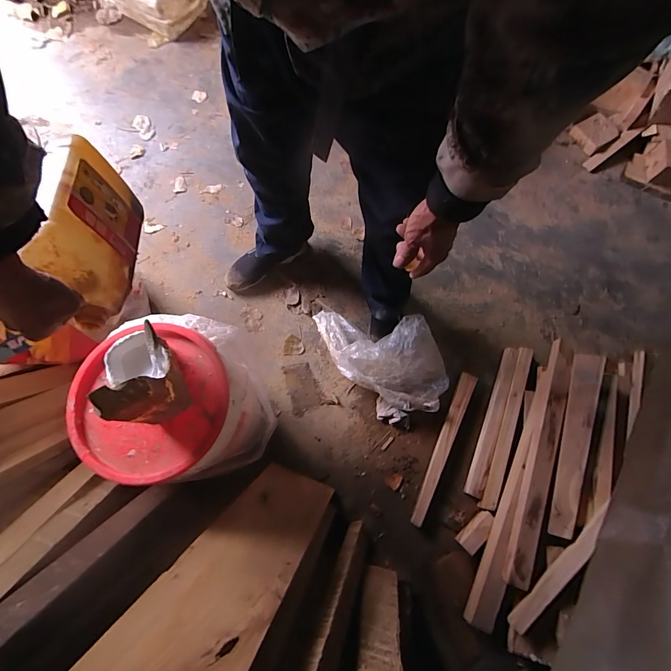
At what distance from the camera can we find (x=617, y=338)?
48.33 inches

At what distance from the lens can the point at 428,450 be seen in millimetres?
1033

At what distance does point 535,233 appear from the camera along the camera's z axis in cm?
130.9

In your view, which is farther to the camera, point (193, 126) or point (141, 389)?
point (193, 126)

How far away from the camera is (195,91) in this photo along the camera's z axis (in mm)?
1413

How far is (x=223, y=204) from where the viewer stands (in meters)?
1.265

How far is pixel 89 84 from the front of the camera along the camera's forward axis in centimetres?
144.7

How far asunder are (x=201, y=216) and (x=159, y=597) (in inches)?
43.57

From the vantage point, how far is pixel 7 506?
654 mm

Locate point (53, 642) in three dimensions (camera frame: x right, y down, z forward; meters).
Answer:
(-0.406, 0.441, 0.516)

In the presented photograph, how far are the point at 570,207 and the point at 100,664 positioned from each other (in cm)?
178.4

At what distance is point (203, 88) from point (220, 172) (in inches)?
16.39

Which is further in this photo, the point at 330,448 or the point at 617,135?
the point at 617,135

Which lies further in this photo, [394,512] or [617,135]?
[617,135]

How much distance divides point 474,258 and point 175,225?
1.045 meters

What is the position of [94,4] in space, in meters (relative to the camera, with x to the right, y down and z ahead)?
(-1.037, -1.423, 1.543)

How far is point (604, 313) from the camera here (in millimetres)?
1261

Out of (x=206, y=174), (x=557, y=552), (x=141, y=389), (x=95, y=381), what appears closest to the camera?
(x=141, y=389)

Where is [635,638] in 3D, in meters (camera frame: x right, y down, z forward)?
(0.145, 0.146, 0.173)

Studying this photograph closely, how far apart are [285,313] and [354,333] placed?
239mm

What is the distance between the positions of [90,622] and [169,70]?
5.940 ft

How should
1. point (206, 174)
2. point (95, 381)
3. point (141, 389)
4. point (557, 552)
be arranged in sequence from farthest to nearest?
point (206, 174) > point (557, 552) > point (95, 381) > point (141, 389)

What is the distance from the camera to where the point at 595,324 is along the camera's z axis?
1265 mm
